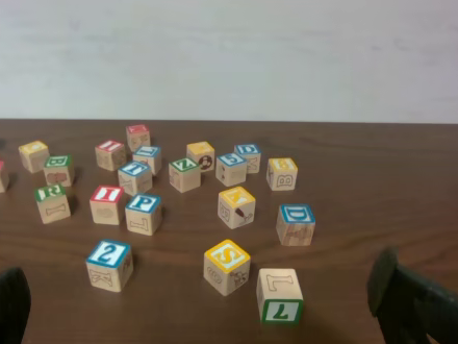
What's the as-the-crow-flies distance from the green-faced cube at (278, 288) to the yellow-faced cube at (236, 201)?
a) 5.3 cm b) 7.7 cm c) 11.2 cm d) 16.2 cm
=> c
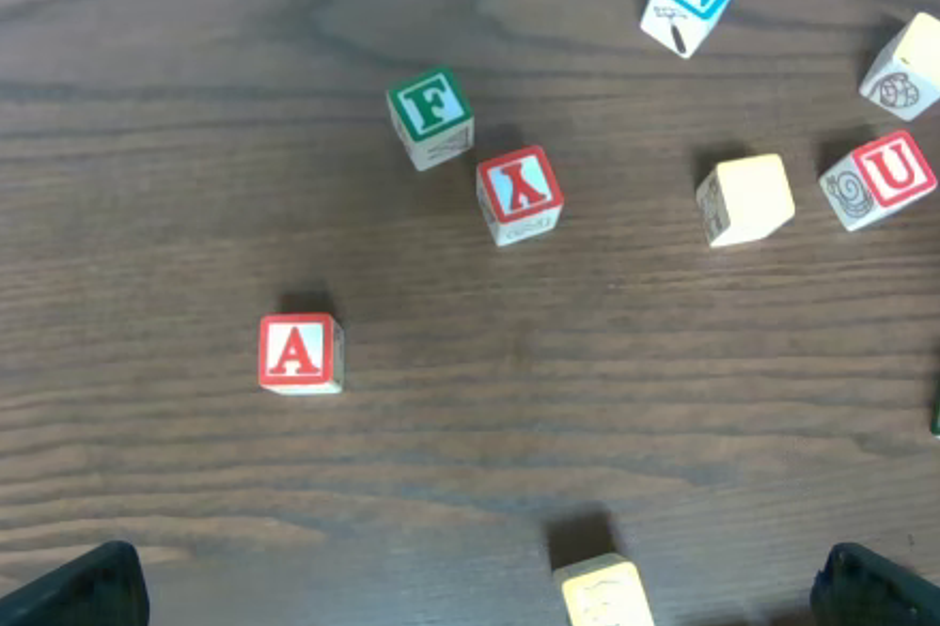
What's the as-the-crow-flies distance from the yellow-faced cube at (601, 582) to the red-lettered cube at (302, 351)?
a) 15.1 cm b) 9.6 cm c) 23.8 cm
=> a
